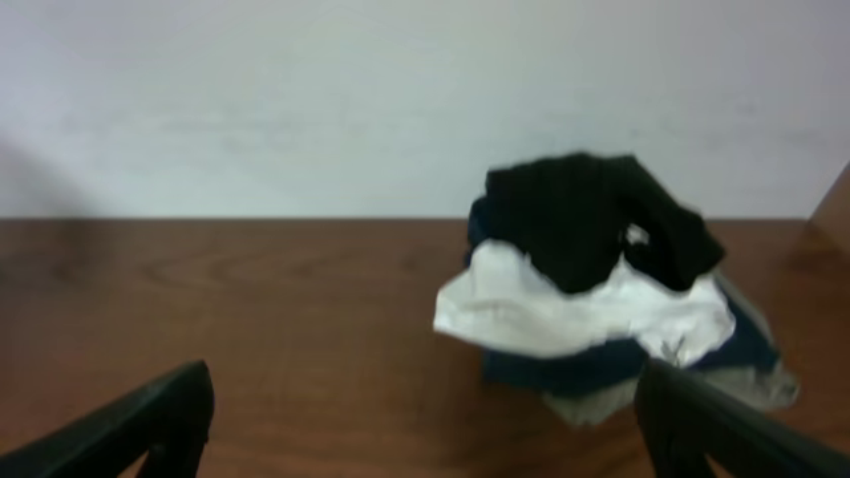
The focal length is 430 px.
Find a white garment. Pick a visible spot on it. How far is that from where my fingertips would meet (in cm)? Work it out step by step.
Where the fingertips would meet: pixel (420, 395), depth: about 9.5 cm
White garment: pixel (506, 311), depth: about 39.8 cm
Forward = object depth - fingertip depth = 39.8 - 9.5 = 30.3 cm
Right of the fingertips: about 7.9 cm
Down from the fingertips: about 3.4 cm
Total distance = sqrt(forward^2 + right^2 + down^2) = sqrt(30.3^2 + 7.9^2 + 3.4^2) = 31.5 cm
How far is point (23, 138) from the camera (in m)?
0.54
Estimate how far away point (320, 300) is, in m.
0.50
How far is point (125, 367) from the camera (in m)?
0.43
